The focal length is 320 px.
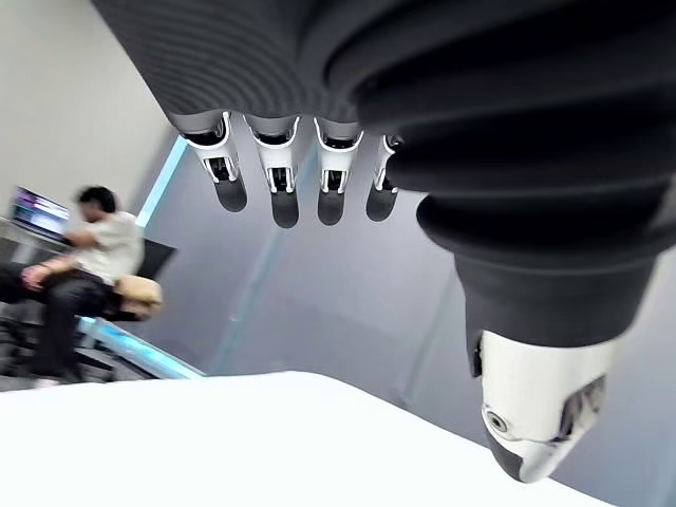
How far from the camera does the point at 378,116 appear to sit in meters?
0.063

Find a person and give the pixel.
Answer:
(85,270)

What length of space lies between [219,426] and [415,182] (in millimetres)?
397

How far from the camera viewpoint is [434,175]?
62 mm

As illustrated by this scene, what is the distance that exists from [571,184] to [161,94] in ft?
0.317

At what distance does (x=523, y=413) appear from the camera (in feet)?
0.392

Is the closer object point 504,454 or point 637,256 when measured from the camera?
point 637,256

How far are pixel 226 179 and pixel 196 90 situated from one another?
7.4 cm

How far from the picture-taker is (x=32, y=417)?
0.840 ft

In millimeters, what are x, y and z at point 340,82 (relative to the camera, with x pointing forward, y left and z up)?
(66, 1, 37)

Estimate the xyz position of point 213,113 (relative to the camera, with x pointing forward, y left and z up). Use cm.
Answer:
(10.3, 4.3, 4.8)

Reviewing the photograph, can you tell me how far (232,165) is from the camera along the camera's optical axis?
0.146 m

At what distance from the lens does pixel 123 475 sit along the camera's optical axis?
0.238m

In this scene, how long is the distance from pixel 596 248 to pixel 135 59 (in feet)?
0.341

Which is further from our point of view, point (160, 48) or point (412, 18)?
point (160, 48)

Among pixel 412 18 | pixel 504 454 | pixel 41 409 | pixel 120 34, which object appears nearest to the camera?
pixel 412 18

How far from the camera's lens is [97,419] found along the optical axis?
11.33 inches

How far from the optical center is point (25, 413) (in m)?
0.257
